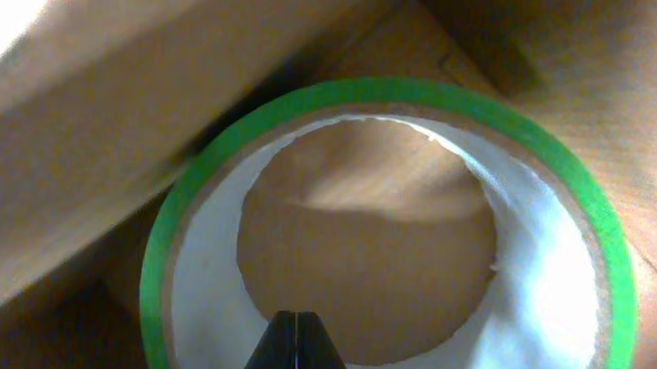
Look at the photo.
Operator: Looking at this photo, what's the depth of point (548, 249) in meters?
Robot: About 0.095 metres.
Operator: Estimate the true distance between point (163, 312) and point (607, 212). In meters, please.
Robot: About 0.084 metres.
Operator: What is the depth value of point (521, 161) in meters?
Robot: About 0.077 metres.
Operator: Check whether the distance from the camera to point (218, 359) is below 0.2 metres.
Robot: Yes.
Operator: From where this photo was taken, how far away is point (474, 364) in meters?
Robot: About 0.113 metres.
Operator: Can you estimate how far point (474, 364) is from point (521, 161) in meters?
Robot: About 0.062 metres.
